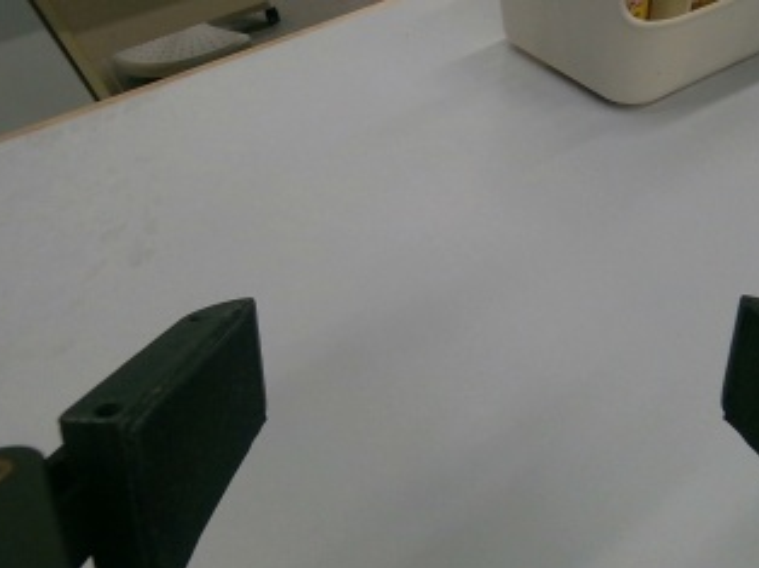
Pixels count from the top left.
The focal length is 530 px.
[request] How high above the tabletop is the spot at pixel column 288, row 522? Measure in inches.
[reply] 0.0
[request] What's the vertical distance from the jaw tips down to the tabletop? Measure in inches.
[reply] 2.8
